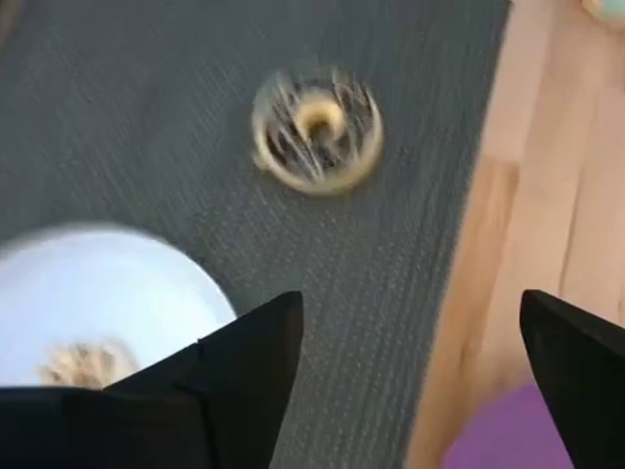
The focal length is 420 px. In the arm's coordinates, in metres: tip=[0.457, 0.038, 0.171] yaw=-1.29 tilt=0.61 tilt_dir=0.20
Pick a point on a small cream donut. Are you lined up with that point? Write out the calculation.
Small cream donut: pixel (87, 362)
Spot straight below the gripper: (379, 336)
Gap right in the picture ≈ -0.165 m
Gap up in the picture ≈ -0.015 m
Picture right, in the arm's axes = (cos(yaw), sin(yaw)) = (cos(-1.29), sin(-1.29)) = (0.277, -0.961)
Picture up, in the arm's axes = (-sin(yaw), cos(yaw)) = (0.961, 0.277)
Move = gap right × picture right + gap up × picture up = -0.165 × (0.277, -0.961) + (-0.015) × (0.961, 0.277) = (-0.060, 0.154) m
New position = tip + move = (0.457, 0.038) + (-0.060, 0.154) = (0.397, 0.192) m
Length of the move = √((-0.060)² + 0.154²) = 0.165 m
Lined up (within 0.02 m)? 0.165 ≥ 0.02, so no
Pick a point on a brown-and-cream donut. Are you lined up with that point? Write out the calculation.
Brown-and-cream donut: pixel (318, 127)
Spot straight below the gripper: (379, 336)
Gap right in the picture ≈ -0.039 m
Gap up in the picture ≈ 0.122 m
Picture right, in the arm's axes = (cos(yaw), sin(yaw)) = (cos(-1.29), sin(-1.29)) = (0.277, -0.961)
Picture up, in the arm's axes = (-sin(yaw), cos(yaw)) = (0.961, 0.277)
Move = gap right × picture right + gap up × picture up = -0.039 × (0.277, -0.961) + 0.122 × (0.961, 0.277) = (0.106, 0.071) m
New position = tip + move = (0.457, 0.038) + (0.106, 0.071) = (0.563, 0.109) m
Length of the move = √(0.106² + 0.071²) = 0.128 m
Lined up (within 0.02 m)? 0.128 ≥ 0.02, so no
